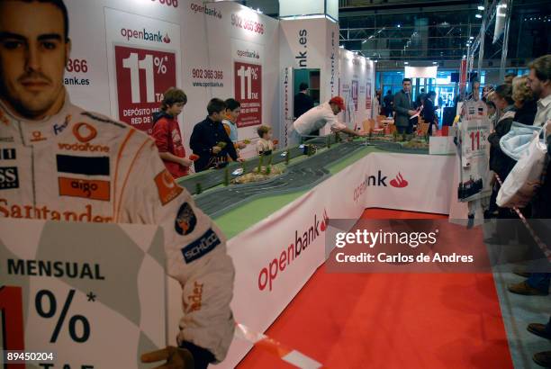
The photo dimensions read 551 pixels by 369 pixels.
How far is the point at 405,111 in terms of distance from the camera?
8.08 meters

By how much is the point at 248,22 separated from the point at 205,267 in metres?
6.73

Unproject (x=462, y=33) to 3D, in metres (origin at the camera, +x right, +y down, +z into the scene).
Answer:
(7.06, -5.70, 16.91)

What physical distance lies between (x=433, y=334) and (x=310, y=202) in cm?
113

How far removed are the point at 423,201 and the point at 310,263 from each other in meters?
2.31

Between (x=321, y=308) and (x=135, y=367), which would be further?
(x=321, y=308)

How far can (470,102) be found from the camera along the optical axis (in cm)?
381

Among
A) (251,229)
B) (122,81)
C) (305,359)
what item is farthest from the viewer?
(122,81)

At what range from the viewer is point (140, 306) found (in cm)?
91

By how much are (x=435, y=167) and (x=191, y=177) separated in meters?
3.00

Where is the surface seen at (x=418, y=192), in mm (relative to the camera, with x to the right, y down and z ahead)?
(1624, 87, 5090)

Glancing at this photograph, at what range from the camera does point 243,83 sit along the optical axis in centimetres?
716

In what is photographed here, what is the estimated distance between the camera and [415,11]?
543 inches

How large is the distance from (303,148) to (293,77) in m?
3.97

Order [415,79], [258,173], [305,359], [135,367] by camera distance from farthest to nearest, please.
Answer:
[415,79] → [258,173] → [305,359] → [135,367]

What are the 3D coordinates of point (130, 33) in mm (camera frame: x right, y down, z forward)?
(-1494, -1560, 4625)

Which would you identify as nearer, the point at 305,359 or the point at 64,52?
the point at 64,52

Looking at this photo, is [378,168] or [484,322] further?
[378,168]

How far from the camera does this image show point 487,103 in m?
6.21

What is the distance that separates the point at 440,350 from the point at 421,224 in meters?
2.42

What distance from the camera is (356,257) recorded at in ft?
13.0

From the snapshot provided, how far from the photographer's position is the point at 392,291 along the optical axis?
3301mm

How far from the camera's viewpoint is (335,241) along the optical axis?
13.0 ft
